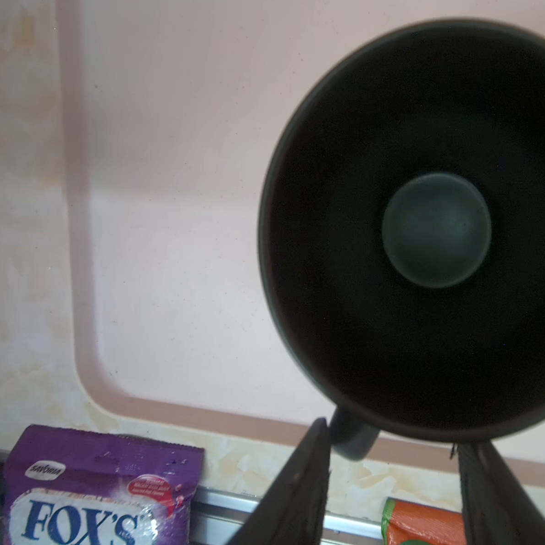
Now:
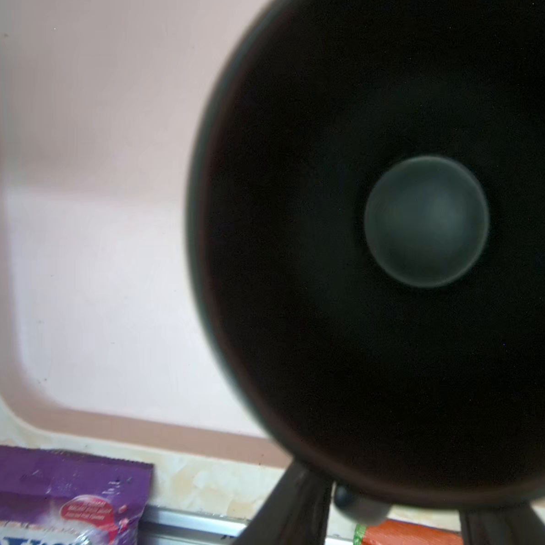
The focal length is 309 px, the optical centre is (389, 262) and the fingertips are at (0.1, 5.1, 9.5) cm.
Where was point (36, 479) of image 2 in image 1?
[107, 459]
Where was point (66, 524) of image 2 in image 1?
[132, 498]
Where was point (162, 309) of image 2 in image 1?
[214, 309]
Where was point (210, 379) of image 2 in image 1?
[254, 371]
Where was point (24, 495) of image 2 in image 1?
[98, 473]
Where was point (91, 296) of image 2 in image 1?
[156, 298]
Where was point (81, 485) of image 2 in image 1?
[144, 465]
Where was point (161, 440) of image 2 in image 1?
[214, 425]
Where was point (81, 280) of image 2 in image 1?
[149, 285]
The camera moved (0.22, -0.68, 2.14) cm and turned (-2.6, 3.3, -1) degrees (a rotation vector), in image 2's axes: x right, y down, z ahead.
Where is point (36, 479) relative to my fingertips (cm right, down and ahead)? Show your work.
Match in image 1: (107, 459)
Lens distortion: small
With the camera's turn undone = (107, 459) rotated by (2.6, -3.3, 1) degrees = (78, 445)
Parallax in x = 78 − 36 = 42 px
Pixels from centre = 78 − 389 = -311 px
Depth = (focal length × move right − pixels from centre × move ahead) / parallax = (309 × 0.22 − (-311) × 2.14) / 42 = (67.98 − (-665.54)) / 42 = 733.52 / 42 = 17.5 cm
Right of the camera ≈ -20.0 cm
Down from the camera ≈ 11.5 cm
Offset = (right, down, depth) − fingertips = (-20.0, 11.5, 17.5) − (0.1, 5.1, 9.5) = (-20.1, 6.4, 8.0) cm
Between the fingers? no
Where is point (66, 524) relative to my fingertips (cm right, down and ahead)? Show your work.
Match in image 1: (132, 498)
Lens distortion: small
With the camera's turn undone = (132, 498) rotated by (2.6, -3.3, 1) degrees = (106, 483)
Parallax in y = 483 − 524 = -41 px
Pixels from centre = 483 − 262 = 221 px
Depth = (focal length × move down − pixels from centre × move ahead) / parallax = (309 × (-0.68) − 221 × 2.14) / (-41) = (-210.12 − 472.94) / (-41) = -683.06 / (-41) = 16.7 cm
Right of the camera ≈ -17.5 cm
Down from the camera ≈ 13.2 cm
Offset = (right, down, depth) − fingertips = (-17.5, 13.2, 16.7) − (0.1, 5.1, 9.5) = (-17.6, 8.1, 7.2) cm
Between the fingers? no
